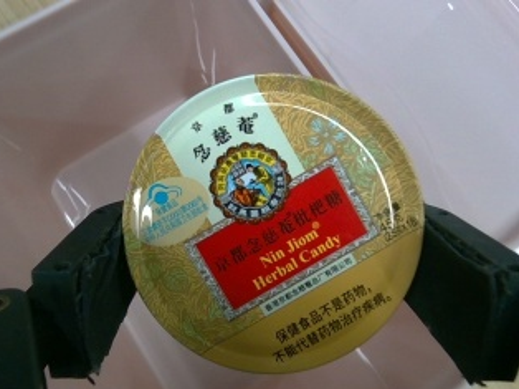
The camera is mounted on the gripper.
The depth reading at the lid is 77 millimeters.
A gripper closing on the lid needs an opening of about 65 millimeters.
